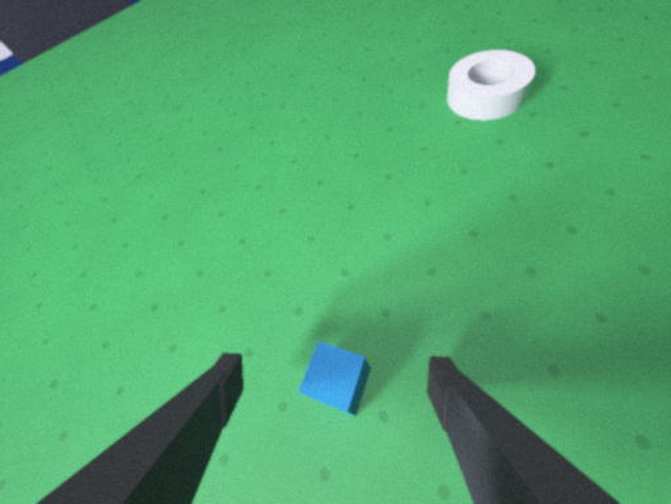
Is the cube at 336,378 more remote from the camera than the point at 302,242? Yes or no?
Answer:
no
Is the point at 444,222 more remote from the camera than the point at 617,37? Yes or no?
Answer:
no
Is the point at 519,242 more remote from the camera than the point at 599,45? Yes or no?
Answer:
no
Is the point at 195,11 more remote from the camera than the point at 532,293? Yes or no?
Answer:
yes
